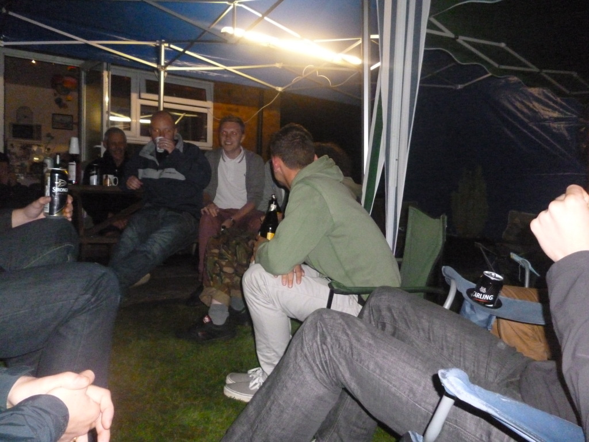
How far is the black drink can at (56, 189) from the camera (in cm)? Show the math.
Edges: (57, 167), (55, 216)
Actual size ≈ 14.7 cm
Size in pixels = √((57 - 55)² + (216 - 167)²) = 49 px
Focal length ≈ 480 px
Depth = focal length × actual size / size in pixels = 480 × 14.7 / 49 = 144.0 cm
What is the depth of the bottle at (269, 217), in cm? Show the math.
Edges: (275, 195), (260, 237)
Actual size ≈ 18.2 cm
Size in pixels = √((275 - 260)² + (237 - 195)²) = 45 px
Depth = focal length × actual size / size in pixels = 480 × 18.2 / 45 = 194.1 cm
